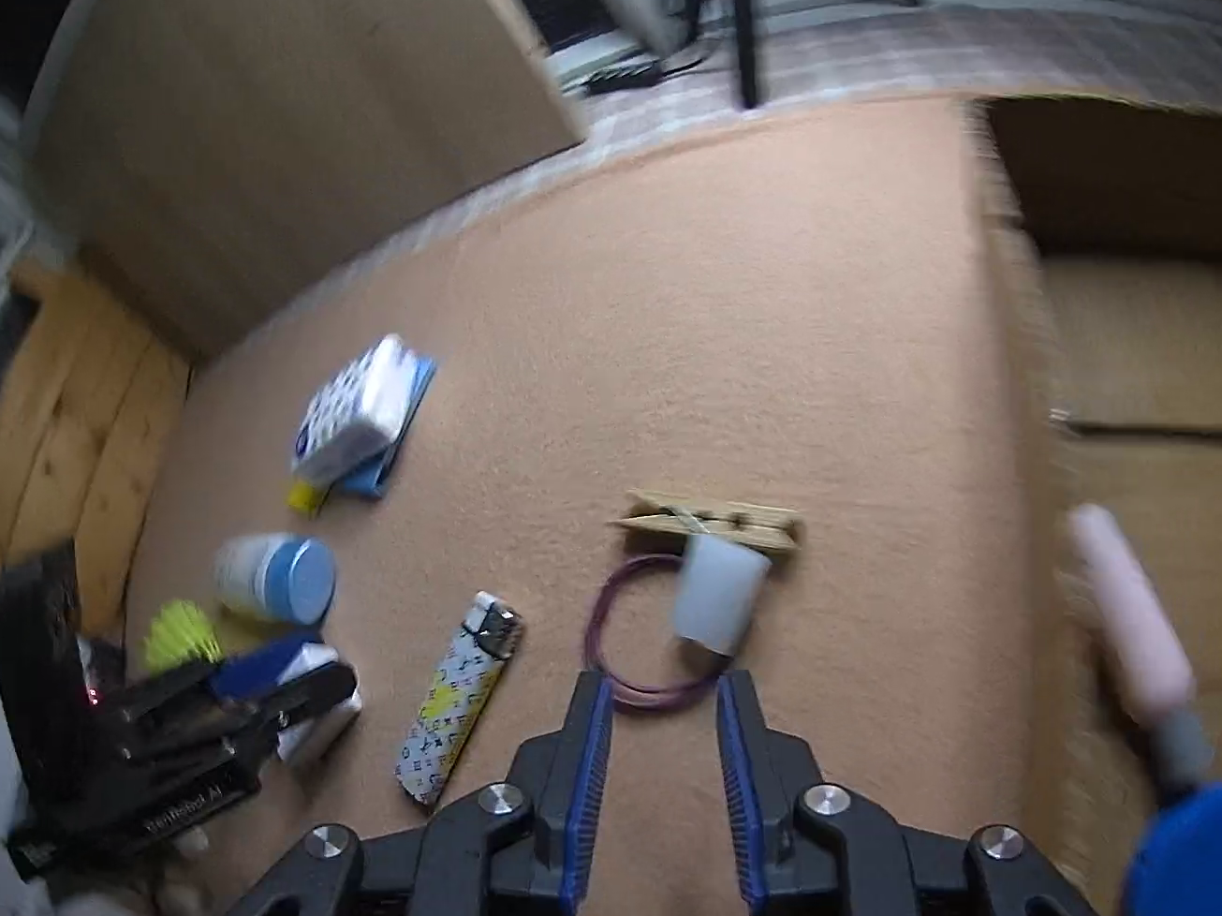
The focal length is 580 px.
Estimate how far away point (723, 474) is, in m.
0.183
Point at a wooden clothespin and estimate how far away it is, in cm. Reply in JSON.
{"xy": [755, 526], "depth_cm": 16.8}
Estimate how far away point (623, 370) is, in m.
0.217
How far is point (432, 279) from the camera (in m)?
0.317
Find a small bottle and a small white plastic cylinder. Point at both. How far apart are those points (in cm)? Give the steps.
Small bottle: pixel (276, 577), depth ≈ 23.7 cm
Small white plastic cylinder: pixel (724, 572), depth ≈ 14.7 cm
Difference across the image ≈ 20.4 cm
Depth difference = 23.7 - 14.7 = 9.0 cm
Distance = sqrt(difference across the image^2 + depth difference^2) = sqrt(20.4^2 + 9.0^2) = 22.3 cm
